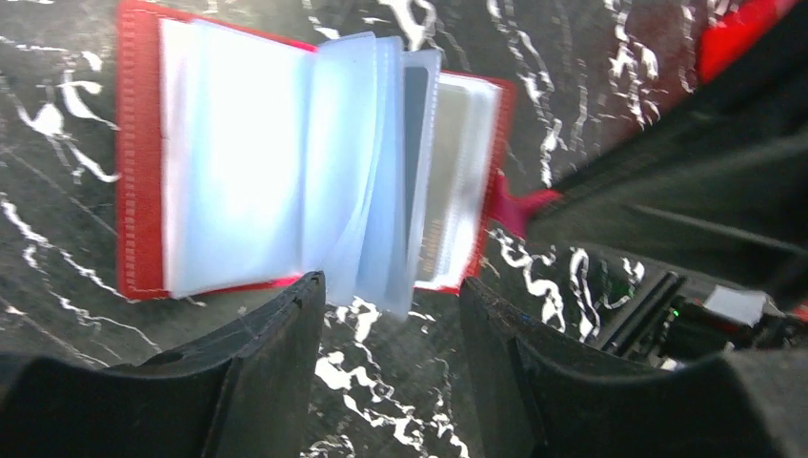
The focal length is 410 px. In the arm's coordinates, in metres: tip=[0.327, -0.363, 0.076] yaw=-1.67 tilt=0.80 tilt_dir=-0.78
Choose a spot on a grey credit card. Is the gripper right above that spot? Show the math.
Grey credit card: at (453, 95)
Spot straight below the gripper: (365, 266)
Error right in the picture ≈ 0.045 m
Error up in the picture ≈ 0.065 m
Picture right, in the arm's axes = (cos(yaw), sin(yaw)) = (cos(-1.67), sin(-1.67)) = (-0.099, -0.995)
Picture up, in the arm's axes = (-sin(yaw), cos(yaw)) = (0.995, -0.099)
Move = error right · picture right + error up · picture up = 0.045 · (-0.099, -0.995) + 0.065 · (0.995, -0.099) = (0.060, -0.051) m
Goal = tip + move = (0.327, -0.363) + (0.060, -0.051) = (0.387, -0.414) m
Distance to move = √(0.060² + (-0.051)²) = 0.079 m
Lined up (within 0.02 m)? 0.079 ≥ 0.02, so no
